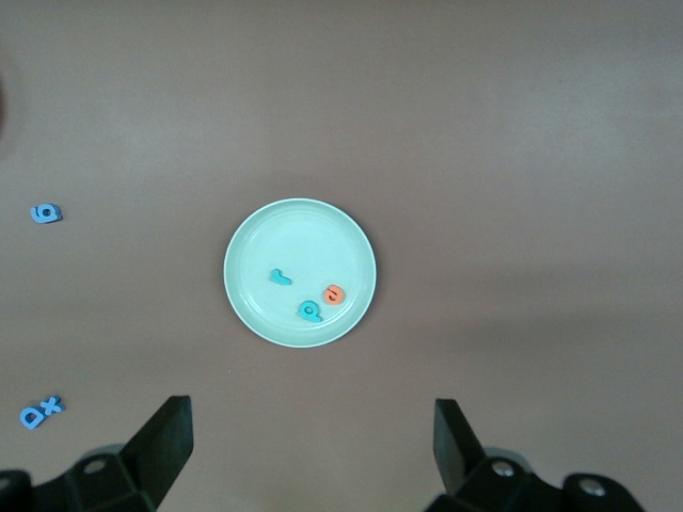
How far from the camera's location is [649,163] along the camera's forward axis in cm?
53.9

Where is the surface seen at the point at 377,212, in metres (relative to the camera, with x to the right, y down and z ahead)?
(0.044, -0.060, 0.551)

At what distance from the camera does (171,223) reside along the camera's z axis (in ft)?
1.82

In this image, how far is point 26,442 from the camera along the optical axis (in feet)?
2.00

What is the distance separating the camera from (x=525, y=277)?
1.849 feet

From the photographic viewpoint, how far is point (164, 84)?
1.729ft

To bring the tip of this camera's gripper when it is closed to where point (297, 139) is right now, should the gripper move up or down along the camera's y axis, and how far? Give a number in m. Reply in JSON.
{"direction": "up", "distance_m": 0.214}

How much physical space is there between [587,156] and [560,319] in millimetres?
223

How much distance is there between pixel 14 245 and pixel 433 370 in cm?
60.7

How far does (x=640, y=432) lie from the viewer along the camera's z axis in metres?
0.60

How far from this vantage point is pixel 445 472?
131mm

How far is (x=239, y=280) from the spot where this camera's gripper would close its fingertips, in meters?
0.41

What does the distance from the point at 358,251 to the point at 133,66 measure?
14.68 inches

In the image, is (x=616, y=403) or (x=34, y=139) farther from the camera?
(x=616, y=403)

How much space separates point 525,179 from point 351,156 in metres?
0.23

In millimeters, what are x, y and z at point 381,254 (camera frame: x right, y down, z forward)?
(50, -4, 560)

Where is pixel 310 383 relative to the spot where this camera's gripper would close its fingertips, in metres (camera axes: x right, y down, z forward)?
(-0.038, 0.120, 0.427)

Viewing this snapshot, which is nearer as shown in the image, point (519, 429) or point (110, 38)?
point (110, 38)

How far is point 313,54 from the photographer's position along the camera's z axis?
20.48 inches

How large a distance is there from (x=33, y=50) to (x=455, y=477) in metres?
0.67

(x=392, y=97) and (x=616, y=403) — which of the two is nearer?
(x=392, y=97)

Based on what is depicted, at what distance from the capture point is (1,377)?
0.59 meters

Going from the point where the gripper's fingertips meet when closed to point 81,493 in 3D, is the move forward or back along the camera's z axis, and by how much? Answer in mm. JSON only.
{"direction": "back", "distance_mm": 68}

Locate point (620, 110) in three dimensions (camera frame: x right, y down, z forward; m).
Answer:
(0.357, -0.190, 0.528)

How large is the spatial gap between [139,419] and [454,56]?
0.67 metres
